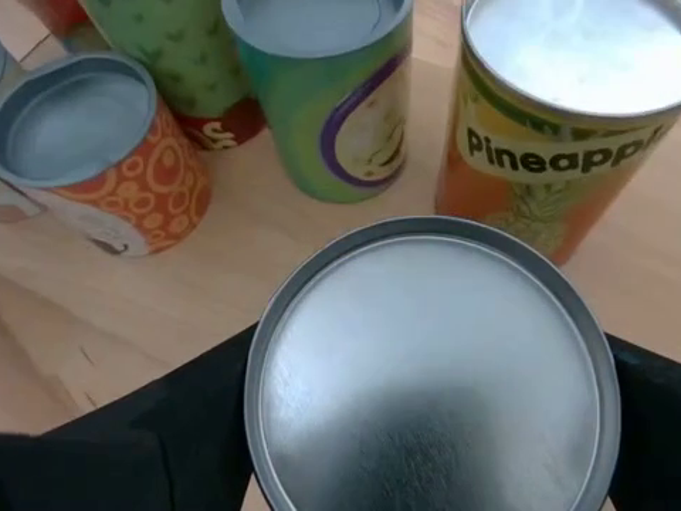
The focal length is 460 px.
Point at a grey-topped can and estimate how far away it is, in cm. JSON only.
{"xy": [433, 402], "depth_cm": 8.0}
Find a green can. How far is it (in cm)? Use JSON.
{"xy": [322, 47], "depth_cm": 15.2}
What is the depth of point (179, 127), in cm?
19.9
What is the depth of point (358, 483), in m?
0.07
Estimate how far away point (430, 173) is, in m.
0.23
